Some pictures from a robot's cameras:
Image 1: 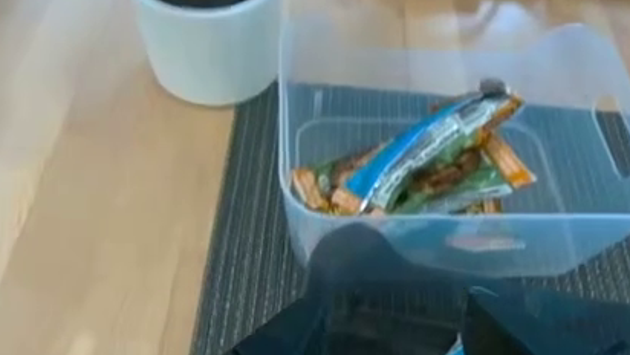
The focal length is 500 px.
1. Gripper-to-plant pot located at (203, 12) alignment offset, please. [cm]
Left by 8.5 centimetres / up by 7.2 centimetres
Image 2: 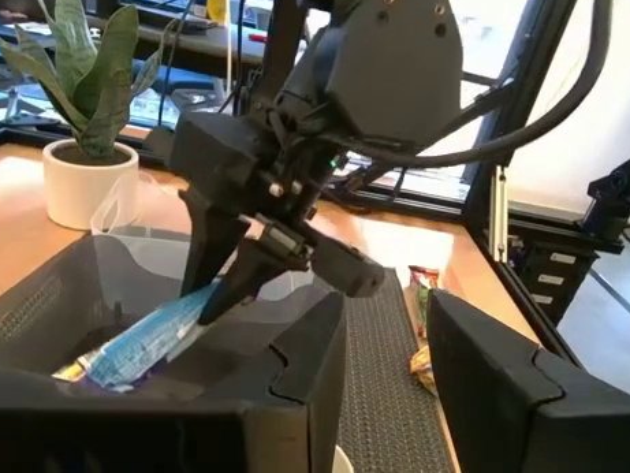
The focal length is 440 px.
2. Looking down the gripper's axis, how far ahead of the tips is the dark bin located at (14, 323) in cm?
13.3 centimetres
